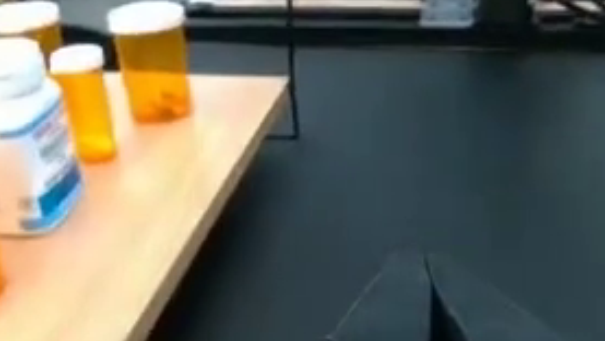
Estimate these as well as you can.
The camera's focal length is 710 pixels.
Question: How far apart, point to point, are point <453, 97> and point <42, 7>? Report lengths in inches. No need to be exact.
Answer: 12 in

Question: How far apart, point to point, are point <525, 274> and point <444, 162>? Report lengths in inches. No need to be exact.
Answer: 5 in

Question: How far apart, point to point, are point <101, 263> and point <136, 140>? Report lengths in inches. No need to be exact.
Answer: 5 in

Question: From the camera, how far is point <444, 162>? Report lengths in inches. No need to be exact.
Answer: 19 in

Question: Say whether point <453, 97> is located less than 40 in from the camera that shot this. Answer yes or no.
Answer: Yes

Question: Find the distance between point <101, 263> and the camera. Report lengths in inches. No need to be exact.
Answer: 13 in

Question: How much distance separates the camera from point <136, 140>? Report lengths in inches. No need to be exact.
Answer: 17 in

Question: What's the z-distance of point <77, 145> from the camera? Report lengths in inches. No need to be exact.
Answer: 16 in

